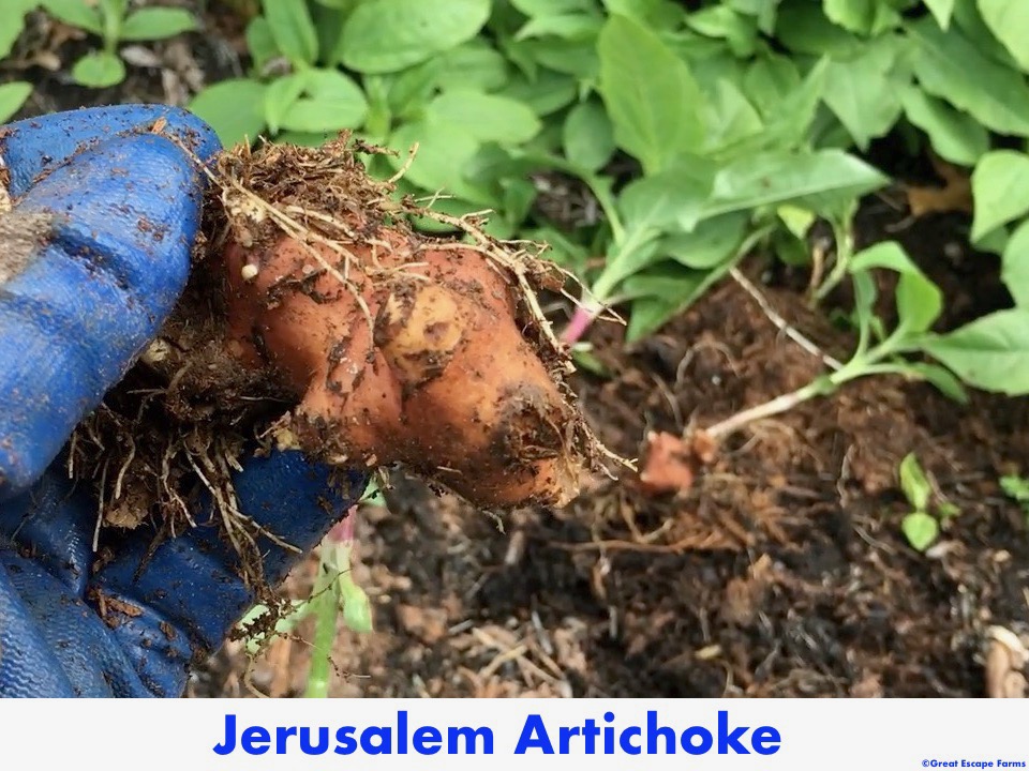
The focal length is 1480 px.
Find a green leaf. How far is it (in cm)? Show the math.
Position in the image: (792, 180)
Edge pixels: (713, 189), (884, 176)
Apparent span = √((884 − 713)² + (189 − 176)²) = 171 px
Physical span ≈ 7.0 cm
Depth = focal length × physical span ÷ apparent span = 1480 × 7.0 ÷ 171 = 60.6 cm
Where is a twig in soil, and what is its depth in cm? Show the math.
Position in the image: (783, 321)
Edge pixels: (729, 271), (841, 368)
Apparent span = √((841 − 729)² + (368 − 271)²) = 148 px
Physical span ≈ 6.4 cm
Depth = focal length × physical span ÷ apparent span = 1480 × 6.4 ÷ 148 = 64.0 cm
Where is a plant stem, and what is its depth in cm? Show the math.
Position in the image: (815, 388)
Edge pixels: (707, 433), (896, 347)
Apparent span = √((896 − 707)² + (433 − 347)²) = 208 px
Physical span ≈ 8.6 cm
Depth = focal length × physical span ÷ apparent span = 1480 × 8.6 ÷ 208 = 61.2 cm
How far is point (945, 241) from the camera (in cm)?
66.5
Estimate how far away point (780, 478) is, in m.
0.605
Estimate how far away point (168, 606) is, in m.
0.467
